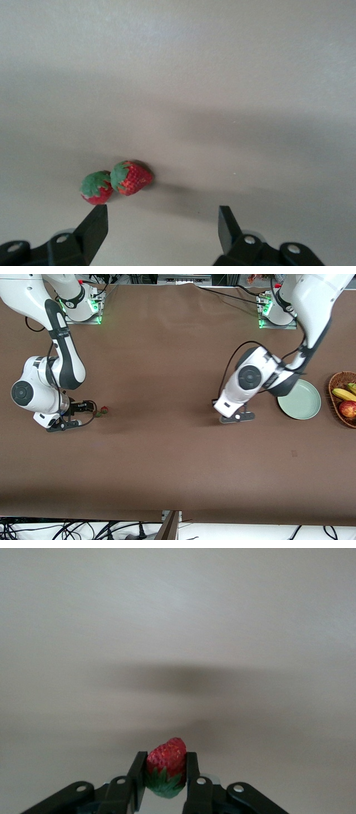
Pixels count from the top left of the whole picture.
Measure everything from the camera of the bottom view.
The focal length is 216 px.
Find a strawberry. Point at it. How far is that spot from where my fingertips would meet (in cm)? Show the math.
Where the fingertips would meet: pixel (166, 764), depth ≈ 16.4 cm
Strawberry: pixel (167, 761), depth ≈ 14.0 cm
Forward = object depth − fingertip depth = 14.0 − 16.4 = -2.4 cm
Right of the fingertips ≈ 0.2 cm
Down from the fingertips ≈ -1.1 cm
Distance = √(forward² + right² + down²) = √((-2.4)² + 0.2² + (-1.1)²) = 2.6 cm
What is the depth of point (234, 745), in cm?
25.9
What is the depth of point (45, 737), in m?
0.256
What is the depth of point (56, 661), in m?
0.235
